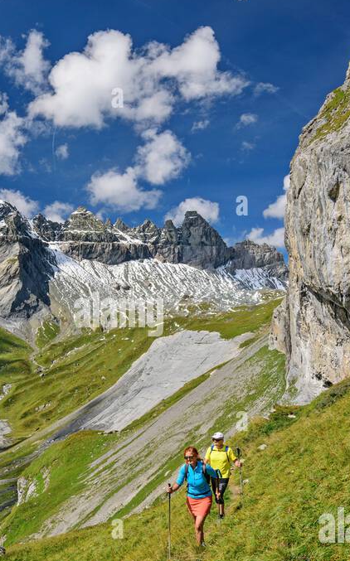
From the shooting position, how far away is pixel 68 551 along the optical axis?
21.7m

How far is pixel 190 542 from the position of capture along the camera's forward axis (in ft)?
48.9

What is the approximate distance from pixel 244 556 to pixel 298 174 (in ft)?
196

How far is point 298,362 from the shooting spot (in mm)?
66792

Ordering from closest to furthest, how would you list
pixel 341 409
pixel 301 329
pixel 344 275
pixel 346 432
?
pixel 346 432, pixel 341 409, pixel 344 275, pixel 301 329

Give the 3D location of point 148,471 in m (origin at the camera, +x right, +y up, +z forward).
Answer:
(-2.96, -21.76, 48.43)

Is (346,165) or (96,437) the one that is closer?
(346,165)

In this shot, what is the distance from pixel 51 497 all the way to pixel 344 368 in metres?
39.9

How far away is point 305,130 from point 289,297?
77.2 ft

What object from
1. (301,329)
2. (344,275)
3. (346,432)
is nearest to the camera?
(346,432)

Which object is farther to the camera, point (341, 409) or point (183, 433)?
point (183, 433)

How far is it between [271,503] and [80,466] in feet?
173

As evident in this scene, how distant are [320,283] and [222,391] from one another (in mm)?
23976

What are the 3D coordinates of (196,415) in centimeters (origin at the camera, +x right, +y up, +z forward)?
(303, -2010, 6485)

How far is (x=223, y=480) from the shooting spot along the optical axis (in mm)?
15555

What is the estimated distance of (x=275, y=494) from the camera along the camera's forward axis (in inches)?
609

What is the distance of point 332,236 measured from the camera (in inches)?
2205

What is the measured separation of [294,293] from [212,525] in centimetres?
5753

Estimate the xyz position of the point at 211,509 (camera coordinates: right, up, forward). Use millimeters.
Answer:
(1486, -9354, 17507)

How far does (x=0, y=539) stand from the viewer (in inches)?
2015

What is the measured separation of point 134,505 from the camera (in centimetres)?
4005

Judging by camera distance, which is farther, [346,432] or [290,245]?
[290,245]

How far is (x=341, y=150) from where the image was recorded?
55639mm
